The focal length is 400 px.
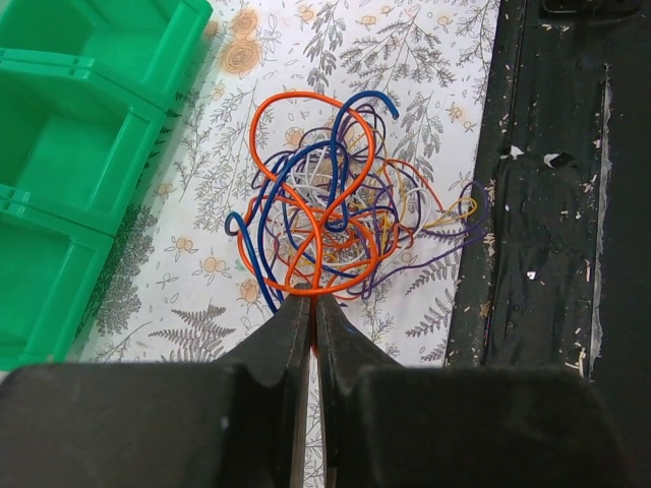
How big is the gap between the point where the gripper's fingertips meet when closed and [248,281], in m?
0.185

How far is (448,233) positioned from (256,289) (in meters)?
0.155

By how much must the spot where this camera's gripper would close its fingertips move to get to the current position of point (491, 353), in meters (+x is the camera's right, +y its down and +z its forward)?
(0.122, 0.055, 0.125)

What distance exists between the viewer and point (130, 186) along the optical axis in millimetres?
343

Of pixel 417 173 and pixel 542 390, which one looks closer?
pixel 542 390

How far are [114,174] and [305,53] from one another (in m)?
0.206

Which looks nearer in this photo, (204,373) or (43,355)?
(204,373)

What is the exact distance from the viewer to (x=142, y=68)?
0.418 meters

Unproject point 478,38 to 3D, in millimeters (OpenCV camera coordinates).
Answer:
(138, -179, 338)

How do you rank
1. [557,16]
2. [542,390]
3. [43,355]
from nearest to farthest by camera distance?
1. [542,390]
2. [43,355]
3. [557,16]

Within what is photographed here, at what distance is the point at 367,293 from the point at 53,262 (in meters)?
0.295

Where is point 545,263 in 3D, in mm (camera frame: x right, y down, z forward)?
(161, 11, 280)

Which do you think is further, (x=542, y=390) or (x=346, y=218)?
(x=346, y=218)

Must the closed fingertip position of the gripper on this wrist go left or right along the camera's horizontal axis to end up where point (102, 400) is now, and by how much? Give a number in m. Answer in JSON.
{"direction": "left", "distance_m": 0.016}

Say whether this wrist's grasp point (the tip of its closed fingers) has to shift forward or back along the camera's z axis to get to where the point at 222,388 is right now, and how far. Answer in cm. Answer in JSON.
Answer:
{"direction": "back", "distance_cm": 11.7}

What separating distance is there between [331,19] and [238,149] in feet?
0.513

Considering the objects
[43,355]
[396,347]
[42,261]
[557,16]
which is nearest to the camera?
[396,347]

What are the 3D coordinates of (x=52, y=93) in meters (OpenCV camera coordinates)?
(-0.247, -0.144, 0.367)

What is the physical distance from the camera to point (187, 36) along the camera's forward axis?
1.216ft

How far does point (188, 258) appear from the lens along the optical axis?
0.344 meters

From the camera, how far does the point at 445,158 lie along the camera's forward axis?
31.5 centimetres

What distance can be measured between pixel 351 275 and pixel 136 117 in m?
0.232

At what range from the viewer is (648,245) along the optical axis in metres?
0.264

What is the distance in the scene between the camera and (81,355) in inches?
13.46

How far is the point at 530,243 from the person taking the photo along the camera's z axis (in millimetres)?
287

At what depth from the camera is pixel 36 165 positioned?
415mm

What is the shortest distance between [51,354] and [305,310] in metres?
0.291
